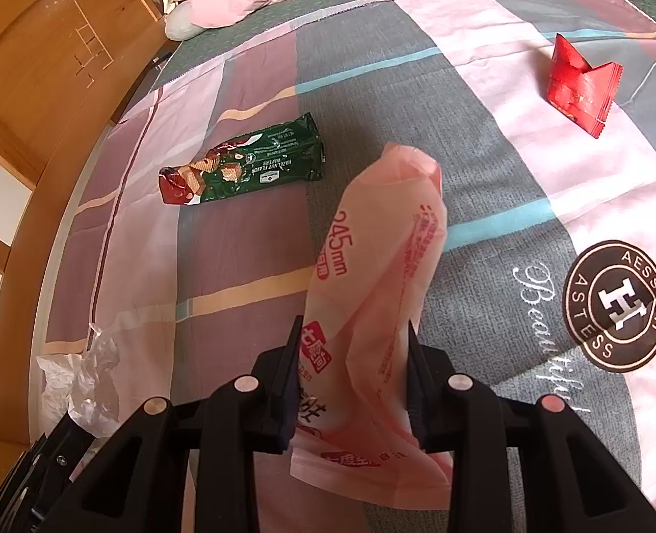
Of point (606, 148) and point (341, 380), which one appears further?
point (606, 148)

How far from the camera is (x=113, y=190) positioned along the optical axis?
13.91 inches

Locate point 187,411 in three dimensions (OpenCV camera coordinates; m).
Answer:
(-0.040, 0.041, 0.076)

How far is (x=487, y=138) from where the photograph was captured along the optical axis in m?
0.188

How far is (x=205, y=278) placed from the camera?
8.81 inches

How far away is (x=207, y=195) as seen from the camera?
24.0cm

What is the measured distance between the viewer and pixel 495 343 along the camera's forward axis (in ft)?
0.462

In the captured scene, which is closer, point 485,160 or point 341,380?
point 341,380

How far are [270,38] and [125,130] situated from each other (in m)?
0.289

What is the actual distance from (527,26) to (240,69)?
373 millimetres

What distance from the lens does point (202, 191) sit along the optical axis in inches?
9.28

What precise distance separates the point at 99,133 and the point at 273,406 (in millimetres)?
615

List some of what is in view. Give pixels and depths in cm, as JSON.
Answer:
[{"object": "pink plastic wrapper", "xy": [380, 271], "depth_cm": 8.8}, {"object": "folded red wrapper", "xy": [579, 83], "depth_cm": 14.7}]

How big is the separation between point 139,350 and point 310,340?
0.668ft

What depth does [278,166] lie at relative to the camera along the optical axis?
0.226m

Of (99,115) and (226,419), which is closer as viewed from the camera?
(226,419)

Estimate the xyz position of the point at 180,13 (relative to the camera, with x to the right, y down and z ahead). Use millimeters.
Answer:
(-396, -624, 534)

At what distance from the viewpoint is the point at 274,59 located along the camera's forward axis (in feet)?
1.110
